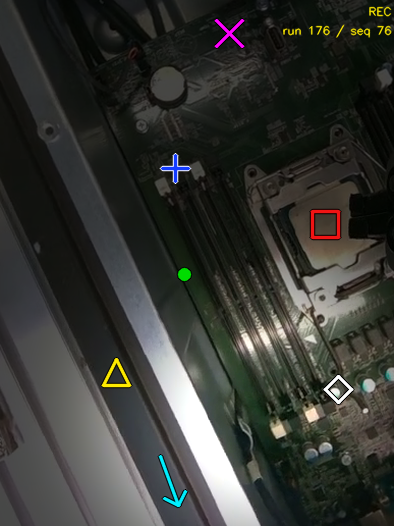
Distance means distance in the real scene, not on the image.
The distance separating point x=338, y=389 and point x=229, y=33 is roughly 22 cm.
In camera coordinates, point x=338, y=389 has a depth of 23 cm.
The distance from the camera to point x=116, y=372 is 9 cm.
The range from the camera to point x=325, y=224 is 22 cm.
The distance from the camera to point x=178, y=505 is 9 cm.
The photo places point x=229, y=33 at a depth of 23 cm.
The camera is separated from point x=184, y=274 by 24 cm.
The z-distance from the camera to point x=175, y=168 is 23 cm.
